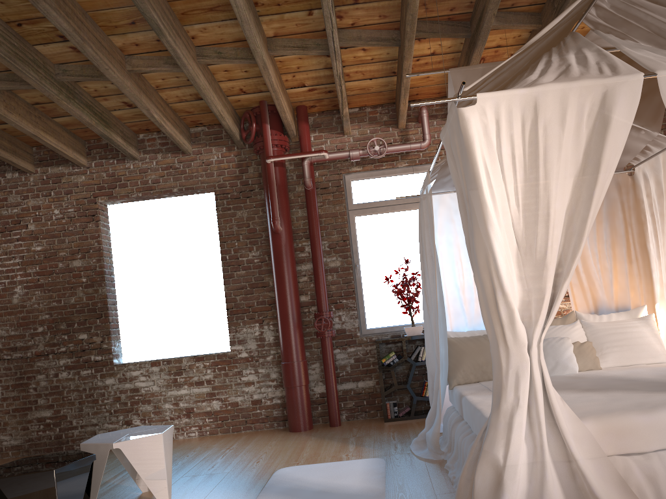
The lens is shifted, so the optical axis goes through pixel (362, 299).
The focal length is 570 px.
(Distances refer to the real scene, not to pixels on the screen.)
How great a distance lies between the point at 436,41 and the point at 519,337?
3422 mm

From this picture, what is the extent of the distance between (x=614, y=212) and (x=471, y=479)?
3.06m

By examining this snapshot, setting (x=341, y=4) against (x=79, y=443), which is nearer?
(x=341, y=4)

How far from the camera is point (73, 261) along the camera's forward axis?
6301 mm

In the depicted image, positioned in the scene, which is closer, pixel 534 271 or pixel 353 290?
pixel 534 271

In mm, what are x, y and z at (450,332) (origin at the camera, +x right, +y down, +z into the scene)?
(757, 289, 4878)

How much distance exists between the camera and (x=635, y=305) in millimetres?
4877

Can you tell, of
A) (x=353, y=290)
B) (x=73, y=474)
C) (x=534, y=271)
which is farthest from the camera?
(x=353, y=290)

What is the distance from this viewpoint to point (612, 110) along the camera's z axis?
104 inches

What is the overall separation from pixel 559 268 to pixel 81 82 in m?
4.49

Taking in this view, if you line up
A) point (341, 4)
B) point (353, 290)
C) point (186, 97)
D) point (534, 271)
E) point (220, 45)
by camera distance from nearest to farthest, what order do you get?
point (534, 271) < point (341, 4) < point (220, 45) < point (186, 97) < point (353, 290)

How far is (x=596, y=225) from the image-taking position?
16.1 feet

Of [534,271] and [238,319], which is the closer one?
[534,271]

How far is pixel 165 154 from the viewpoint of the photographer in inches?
248

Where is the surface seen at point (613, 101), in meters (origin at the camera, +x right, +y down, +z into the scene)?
(1.16, -0.91, 2.65)

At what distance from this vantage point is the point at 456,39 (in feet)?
16.5

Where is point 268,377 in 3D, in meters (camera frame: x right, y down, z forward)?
(-1.00, 0.85, 6.21)

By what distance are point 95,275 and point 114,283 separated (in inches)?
9.6

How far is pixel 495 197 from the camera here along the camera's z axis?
105 inches

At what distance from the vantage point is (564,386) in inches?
150

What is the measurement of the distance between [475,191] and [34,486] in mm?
2730

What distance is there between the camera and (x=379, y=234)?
20.7ft

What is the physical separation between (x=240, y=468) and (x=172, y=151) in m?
3.61
